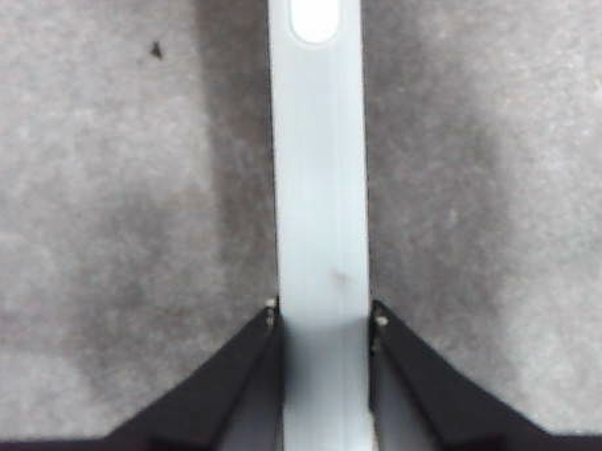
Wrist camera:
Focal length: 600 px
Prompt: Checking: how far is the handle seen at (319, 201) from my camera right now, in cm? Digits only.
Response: 11.5

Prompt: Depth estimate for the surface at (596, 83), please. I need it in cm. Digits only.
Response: 13.8

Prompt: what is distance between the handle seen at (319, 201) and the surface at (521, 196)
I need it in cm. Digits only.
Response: 5.3

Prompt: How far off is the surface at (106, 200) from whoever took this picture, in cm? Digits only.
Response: 13.7

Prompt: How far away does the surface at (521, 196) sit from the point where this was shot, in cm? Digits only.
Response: 13.8

